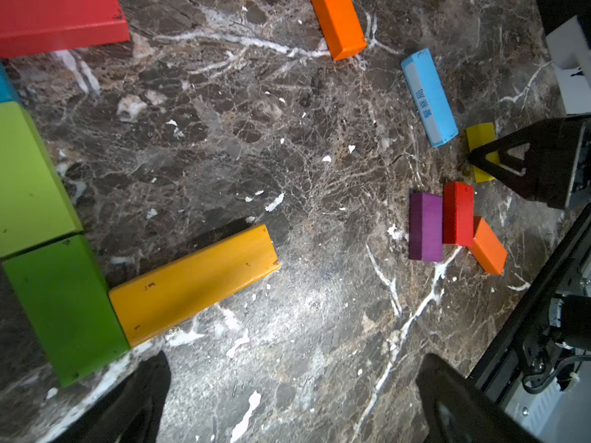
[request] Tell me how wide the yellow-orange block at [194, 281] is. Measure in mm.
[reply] roughly 30 millimetres
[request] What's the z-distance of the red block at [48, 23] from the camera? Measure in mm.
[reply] roughly 123 millimetres
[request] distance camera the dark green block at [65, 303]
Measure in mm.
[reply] roughly 119 millimetres
